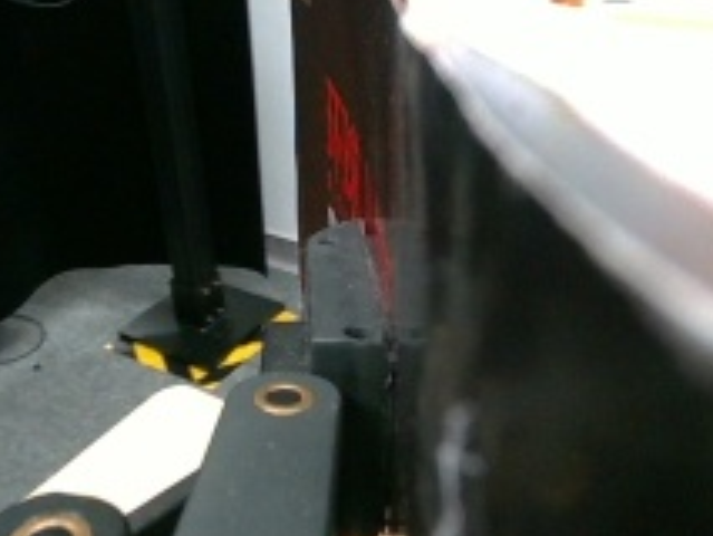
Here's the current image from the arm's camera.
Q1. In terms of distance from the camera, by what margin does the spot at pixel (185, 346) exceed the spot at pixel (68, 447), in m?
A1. 0.25m

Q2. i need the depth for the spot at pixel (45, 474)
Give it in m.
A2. 1.42m

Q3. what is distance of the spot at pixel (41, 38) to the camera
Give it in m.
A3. 1.43m

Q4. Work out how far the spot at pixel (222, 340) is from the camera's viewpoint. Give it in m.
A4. 1.75m

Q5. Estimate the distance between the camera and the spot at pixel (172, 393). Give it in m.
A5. 0.68m

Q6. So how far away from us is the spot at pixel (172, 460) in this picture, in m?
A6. 0.60m

